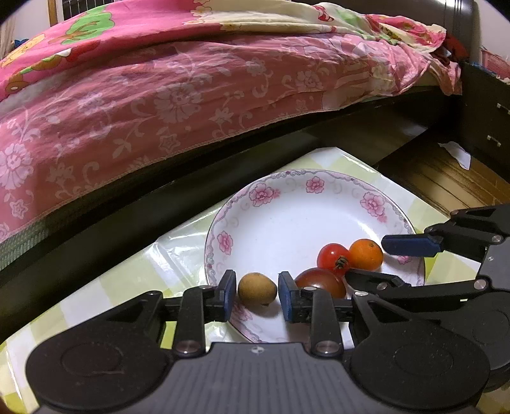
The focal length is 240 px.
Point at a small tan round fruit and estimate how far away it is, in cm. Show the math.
Position in the image: (257, 290)
Endpoints: (257, 272), (257, 306)
Size in pixels = 306 - 272 = 34 px
Actual size ≈ 2.2 cm
Distance from the camera = focal length · actual size / size in pixels = 240 · 2.2 / 34 = 15.5 cm
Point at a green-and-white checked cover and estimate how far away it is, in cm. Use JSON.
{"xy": [127, 280], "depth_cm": 19.2}
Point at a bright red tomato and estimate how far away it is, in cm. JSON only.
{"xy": [333, 258], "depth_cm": 17.1}
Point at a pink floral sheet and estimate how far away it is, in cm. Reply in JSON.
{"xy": [159, 105], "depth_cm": 17.5}
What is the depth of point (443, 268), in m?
0.183
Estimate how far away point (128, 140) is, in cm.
17.2
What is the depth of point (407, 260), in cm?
17.2
